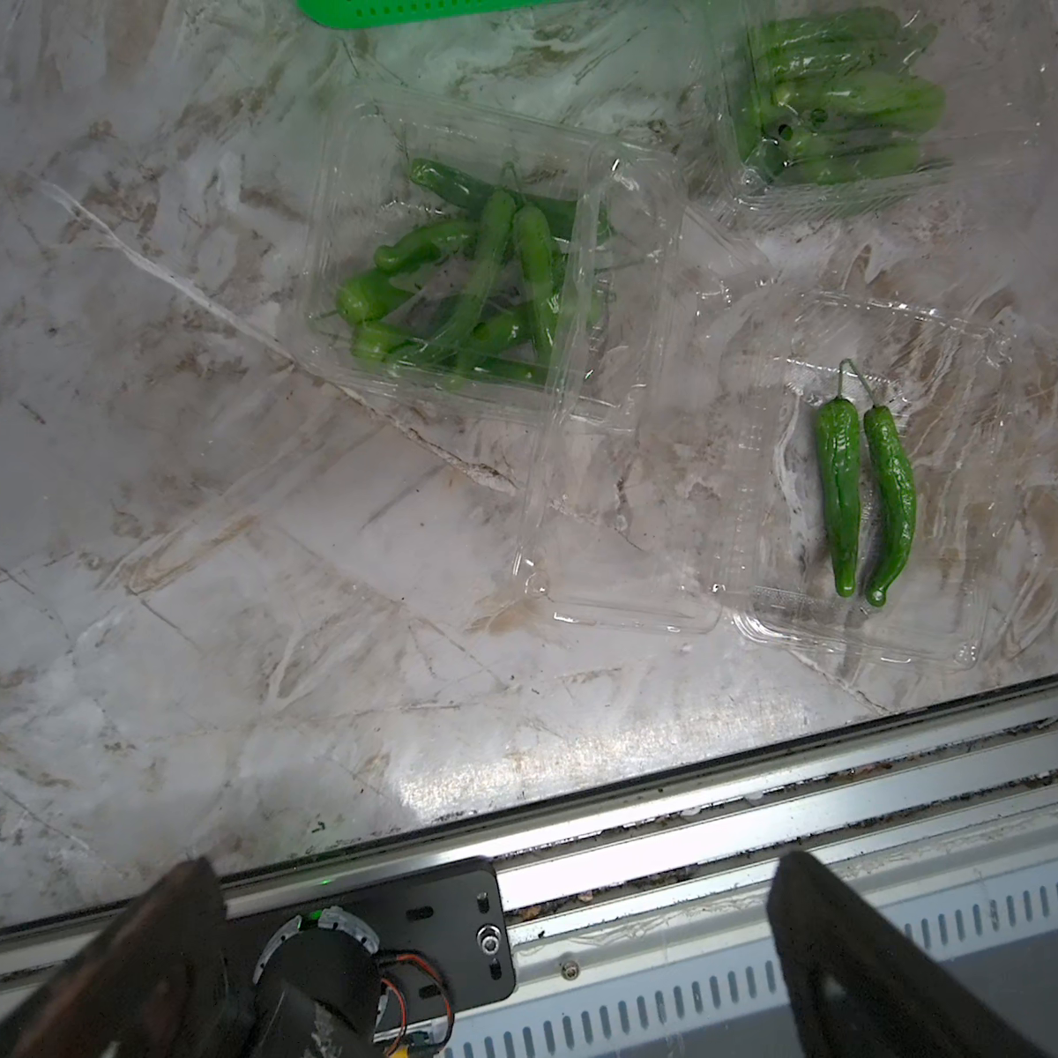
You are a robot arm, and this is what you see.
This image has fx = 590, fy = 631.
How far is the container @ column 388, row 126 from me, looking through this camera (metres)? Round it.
Roughly 0.33 metres.
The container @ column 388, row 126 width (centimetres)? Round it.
Roughly 20 centimetres.
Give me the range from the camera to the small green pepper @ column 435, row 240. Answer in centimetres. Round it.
Roughly 30 centimetres.
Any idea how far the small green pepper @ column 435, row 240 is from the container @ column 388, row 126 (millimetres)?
Roughly 88 millimetres.
